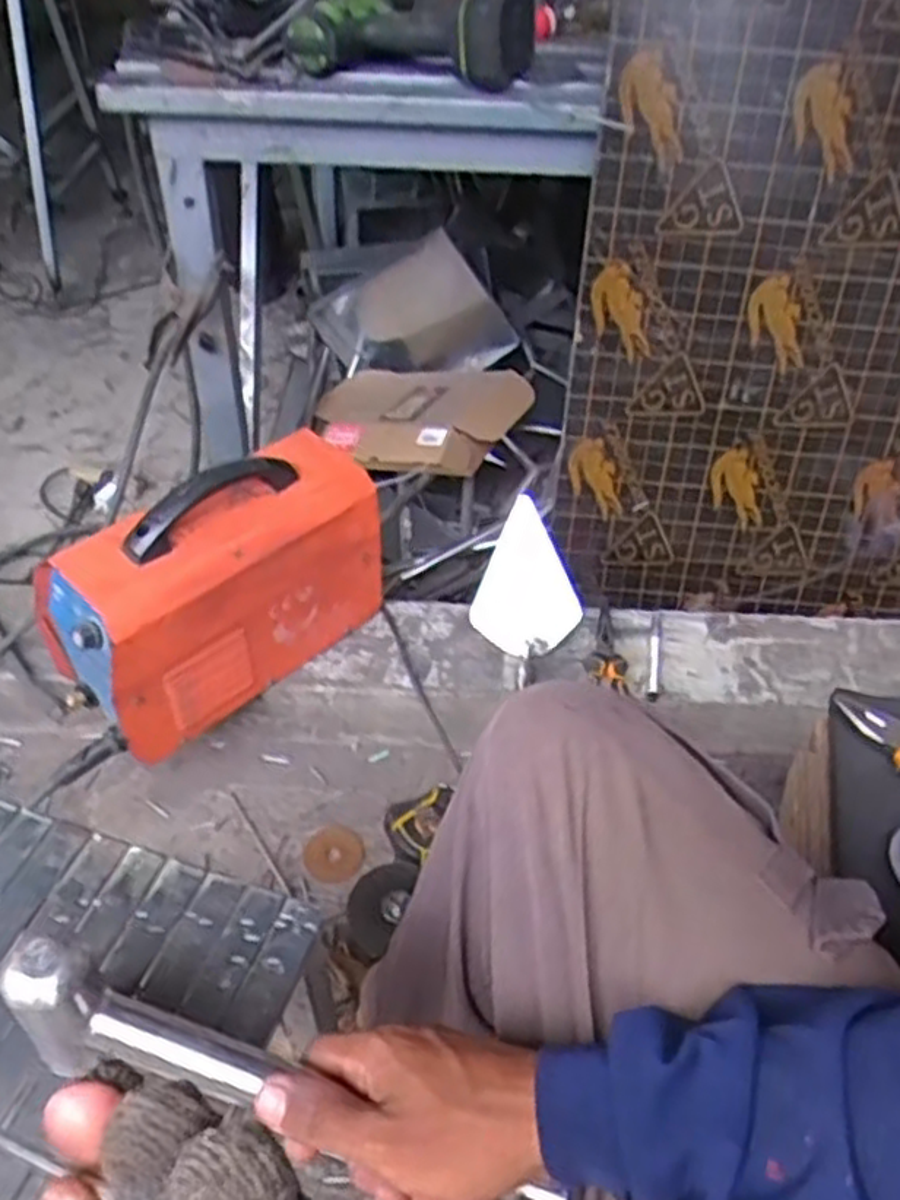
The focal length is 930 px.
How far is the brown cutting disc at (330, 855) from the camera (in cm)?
98.4
